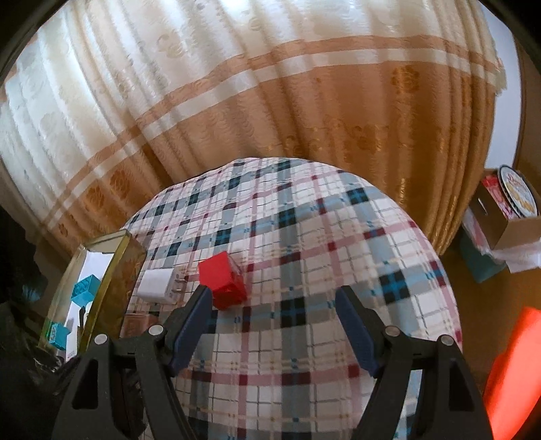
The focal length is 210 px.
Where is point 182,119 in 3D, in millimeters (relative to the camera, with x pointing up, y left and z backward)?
(224, 179, -337)

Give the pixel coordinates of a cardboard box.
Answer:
[507,217]

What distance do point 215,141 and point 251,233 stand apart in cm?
25.0

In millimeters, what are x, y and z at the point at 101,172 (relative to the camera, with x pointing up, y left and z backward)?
(160, 452, -394)

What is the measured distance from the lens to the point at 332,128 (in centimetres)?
43.1

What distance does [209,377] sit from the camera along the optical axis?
5.42 inches

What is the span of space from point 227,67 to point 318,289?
0.34 m

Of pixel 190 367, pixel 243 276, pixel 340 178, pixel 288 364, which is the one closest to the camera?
pixel 288 364

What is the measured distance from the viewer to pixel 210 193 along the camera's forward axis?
1.075 feet

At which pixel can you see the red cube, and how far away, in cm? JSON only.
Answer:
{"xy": [225, 281], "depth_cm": 16.4}

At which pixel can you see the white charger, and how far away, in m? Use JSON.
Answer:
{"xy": [158, 283], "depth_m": 0.201}

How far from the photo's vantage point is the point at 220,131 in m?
0.36

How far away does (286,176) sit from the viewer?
27.7 cm

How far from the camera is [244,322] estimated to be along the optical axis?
16.5 cm

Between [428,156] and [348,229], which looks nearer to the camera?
[348,229]

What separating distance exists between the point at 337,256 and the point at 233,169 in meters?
0.25

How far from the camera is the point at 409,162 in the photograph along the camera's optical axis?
474 millimetres

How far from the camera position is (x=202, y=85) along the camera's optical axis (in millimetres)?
297

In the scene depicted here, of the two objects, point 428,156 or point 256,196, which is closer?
point 256,196
